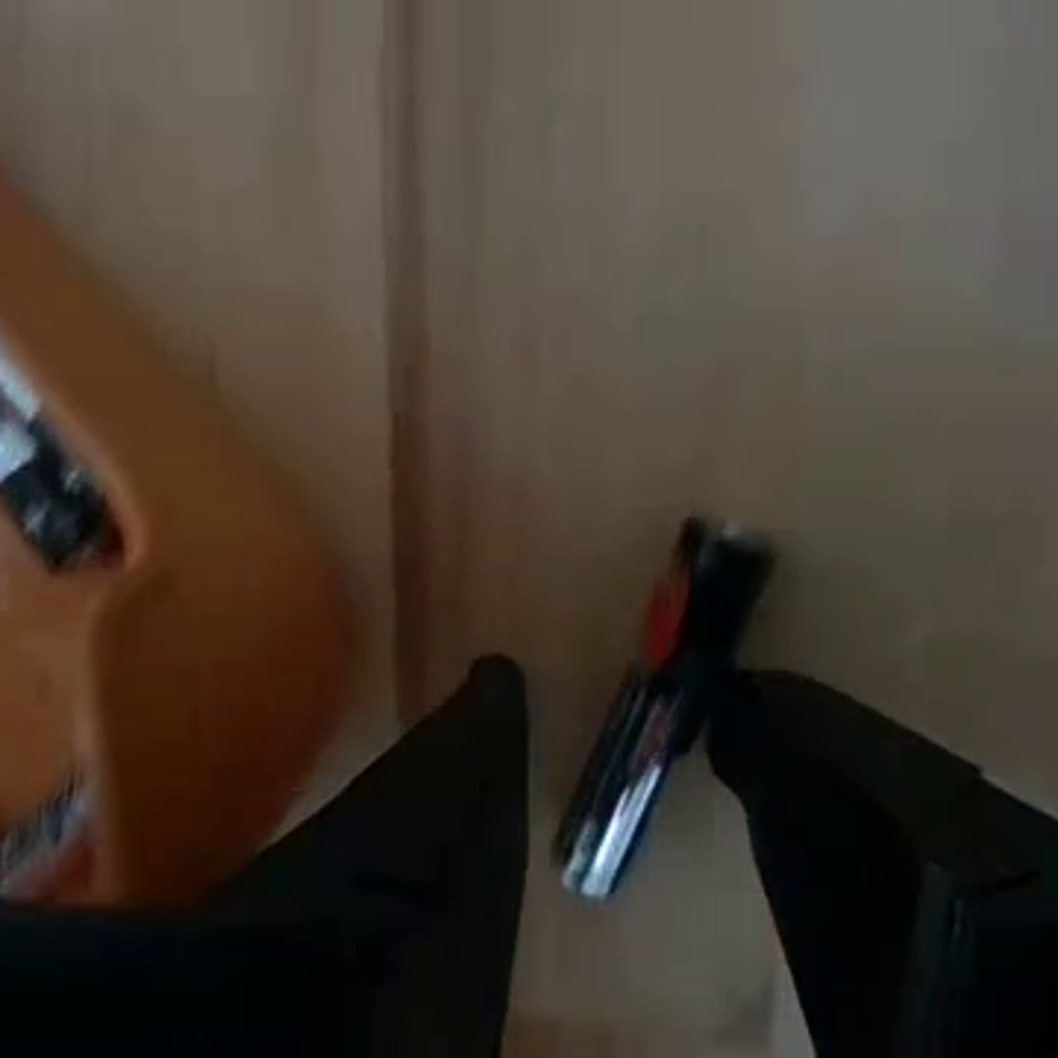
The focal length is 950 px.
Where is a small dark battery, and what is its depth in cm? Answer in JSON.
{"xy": [653, 709], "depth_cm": 10.8}
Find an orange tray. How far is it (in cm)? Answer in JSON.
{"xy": [218, 636], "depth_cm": 9.8}
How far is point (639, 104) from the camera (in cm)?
10.3
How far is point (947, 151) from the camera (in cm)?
9.7
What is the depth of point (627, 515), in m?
0.11
